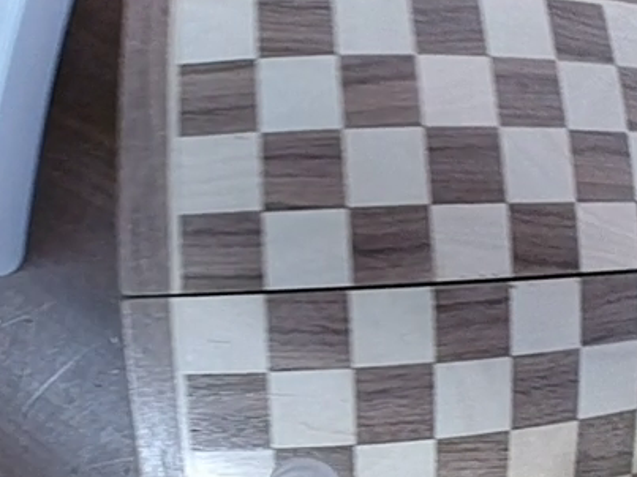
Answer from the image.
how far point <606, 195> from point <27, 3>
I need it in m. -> approximately 0.249m
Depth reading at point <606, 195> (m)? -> approximately 0.197m
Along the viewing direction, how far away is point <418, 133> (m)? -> approximately 0.196m
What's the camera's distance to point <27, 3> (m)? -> approximately 0.184m
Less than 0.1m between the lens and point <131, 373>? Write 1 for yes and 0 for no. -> 0
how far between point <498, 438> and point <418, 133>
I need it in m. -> approximately 0.121m
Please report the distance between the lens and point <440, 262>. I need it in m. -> approximately 0.194m
